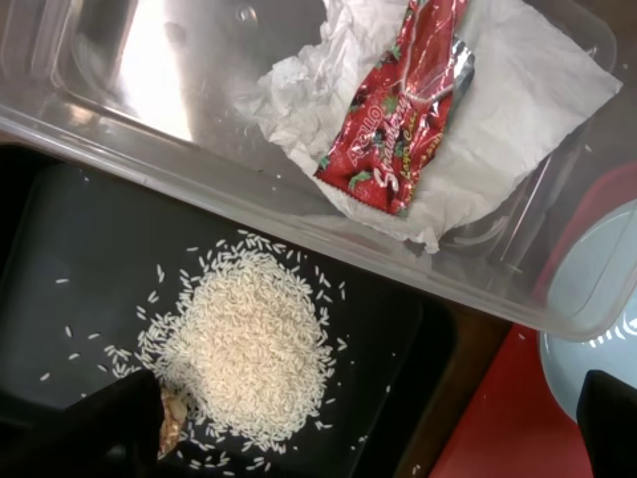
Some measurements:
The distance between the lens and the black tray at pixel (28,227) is 9.7 inches.
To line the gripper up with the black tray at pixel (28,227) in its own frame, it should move 7.9 inches left and 1.2 inches down.
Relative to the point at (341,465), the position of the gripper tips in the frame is higher.
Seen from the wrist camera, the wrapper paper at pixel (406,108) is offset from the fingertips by 0.7 inches right.
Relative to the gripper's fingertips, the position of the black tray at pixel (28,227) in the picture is higher.
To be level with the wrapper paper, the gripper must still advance 6.8 inches.
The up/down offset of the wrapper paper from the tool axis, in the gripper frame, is 1.3 inches up.
